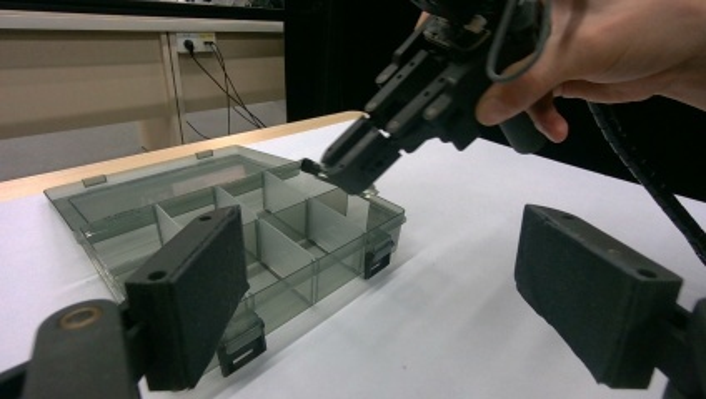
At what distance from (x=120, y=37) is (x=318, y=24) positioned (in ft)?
1.793

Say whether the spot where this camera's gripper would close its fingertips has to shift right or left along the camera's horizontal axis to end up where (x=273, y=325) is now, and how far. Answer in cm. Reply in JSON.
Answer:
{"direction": "left", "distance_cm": 5.9}

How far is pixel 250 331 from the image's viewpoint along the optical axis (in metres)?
0.197

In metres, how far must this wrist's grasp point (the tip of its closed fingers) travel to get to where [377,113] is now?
0.127

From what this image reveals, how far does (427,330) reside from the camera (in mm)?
240

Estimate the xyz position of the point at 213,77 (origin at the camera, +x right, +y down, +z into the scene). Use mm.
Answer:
(-448, -395, 1158)

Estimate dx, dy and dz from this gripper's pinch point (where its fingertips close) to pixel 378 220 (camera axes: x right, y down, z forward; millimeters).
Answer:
(12, 10, 197)

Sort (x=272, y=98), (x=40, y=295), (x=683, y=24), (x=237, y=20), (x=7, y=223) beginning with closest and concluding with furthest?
(x=683, y=24) < (x=40, y=295) < (x=7, y=223) < (x=237, y=20) < (x=272, y=98)

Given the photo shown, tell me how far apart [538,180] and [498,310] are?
290 mm

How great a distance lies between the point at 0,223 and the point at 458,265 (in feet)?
1.279

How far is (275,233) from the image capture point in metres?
0.255

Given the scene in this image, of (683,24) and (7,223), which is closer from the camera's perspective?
(683,24)

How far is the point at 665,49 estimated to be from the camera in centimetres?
16.6

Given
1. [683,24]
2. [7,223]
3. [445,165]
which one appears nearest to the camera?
[683,24]

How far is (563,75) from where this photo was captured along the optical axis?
0.170 metres

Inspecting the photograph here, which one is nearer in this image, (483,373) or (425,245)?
(483,373)

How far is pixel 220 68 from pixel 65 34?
1.303 feet

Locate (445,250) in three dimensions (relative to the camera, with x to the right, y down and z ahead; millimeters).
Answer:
(82, 45, 324)

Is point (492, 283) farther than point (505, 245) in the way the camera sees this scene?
No

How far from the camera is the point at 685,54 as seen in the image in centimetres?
17.1

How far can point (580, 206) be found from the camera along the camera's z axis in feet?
1.401

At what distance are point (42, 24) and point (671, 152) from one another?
1.364 metres

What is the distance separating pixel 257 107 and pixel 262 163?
963mm

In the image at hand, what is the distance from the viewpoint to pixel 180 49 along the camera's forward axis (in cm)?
105.1

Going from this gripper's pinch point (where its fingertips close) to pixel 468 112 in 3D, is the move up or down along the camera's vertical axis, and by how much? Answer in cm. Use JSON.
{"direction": "up", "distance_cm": 5.2}

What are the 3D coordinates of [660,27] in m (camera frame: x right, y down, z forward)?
(0.139, -0.078, 0.163)

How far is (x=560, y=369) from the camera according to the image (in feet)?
0.724
